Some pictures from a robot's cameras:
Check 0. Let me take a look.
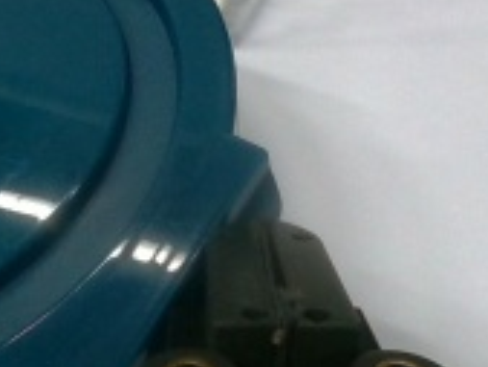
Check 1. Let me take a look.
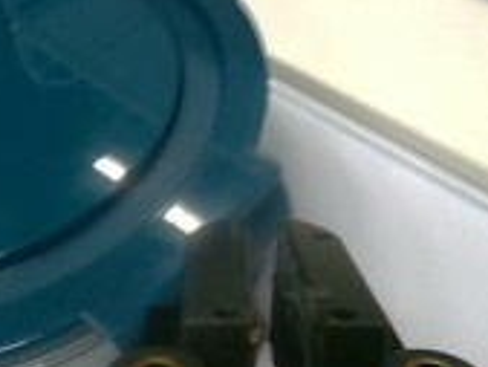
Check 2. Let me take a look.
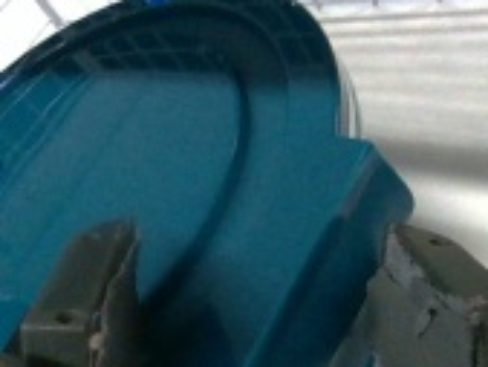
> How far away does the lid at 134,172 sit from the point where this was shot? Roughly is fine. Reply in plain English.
I'd say 14 cm.
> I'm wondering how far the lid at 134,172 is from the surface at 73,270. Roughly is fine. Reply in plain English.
Roughly 6 cm.
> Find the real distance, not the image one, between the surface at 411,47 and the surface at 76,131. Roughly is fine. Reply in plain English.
~12 cm
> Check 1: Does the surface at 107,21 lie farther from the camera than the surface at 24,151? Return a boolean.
True
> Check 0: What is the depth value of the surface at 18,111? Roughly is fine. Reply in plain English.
The surface at 18,111 sits about 11 cm away.
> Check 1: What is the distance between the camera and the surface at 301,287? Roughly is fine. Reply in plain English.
That's 8 cm.
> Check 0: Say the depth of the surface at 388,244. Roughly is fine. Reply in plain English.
Roughly 18 cm from the viewpoint.
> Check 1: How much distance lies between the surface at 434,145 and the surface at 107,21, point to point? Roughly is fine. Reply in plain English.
Looks like 11 cm.
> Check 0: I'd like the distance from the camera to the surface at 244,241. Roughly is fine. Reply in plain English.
About 10 cm from the camera.
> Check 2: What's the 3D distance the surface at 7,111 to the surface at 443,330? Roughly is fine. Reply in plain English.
Somewhere around 15 cm.
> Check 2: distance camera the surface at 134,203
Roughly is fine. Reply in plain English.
13 cm, roughly.
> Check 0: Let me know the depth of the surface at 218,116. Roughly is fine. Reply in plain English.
Maybe 11 cm.
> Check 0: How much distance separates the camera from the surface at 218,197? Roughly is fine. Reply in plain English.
Looks like 10 cm.
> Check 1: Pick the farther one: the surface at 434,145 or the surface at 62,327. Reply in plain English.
The surface at 434,145 is further.
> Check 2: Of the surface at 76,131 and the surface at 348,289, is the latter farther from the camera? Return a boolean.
False
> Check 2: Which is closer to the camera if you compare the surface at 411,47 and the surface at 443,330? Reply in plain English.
The surface at 443,330, by the look of it.
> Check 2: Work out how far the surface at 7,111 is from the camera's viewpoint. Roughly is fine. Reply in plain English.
Roughly 19 cm from the viewpoint.
